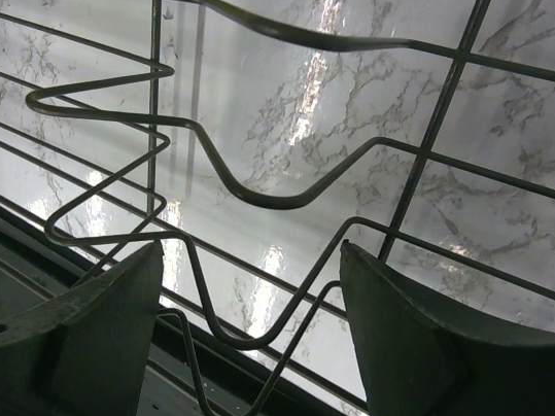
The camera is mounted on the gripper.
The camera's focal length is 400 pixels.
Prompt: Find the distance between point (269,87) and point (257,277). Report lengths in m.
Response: About 0.097 m.

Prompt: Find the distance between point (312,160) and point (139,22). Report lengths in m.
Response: About 0.102 m.

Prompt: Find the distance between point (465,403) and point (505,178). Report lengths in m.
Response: About 0.098 m.

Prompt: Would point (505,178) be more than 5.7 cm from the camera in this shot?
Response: Yes.

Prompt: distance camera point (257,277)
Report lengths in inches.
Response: About 8.3 in.

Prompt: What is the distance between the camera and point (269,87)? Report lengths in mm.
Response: About 164 mm.

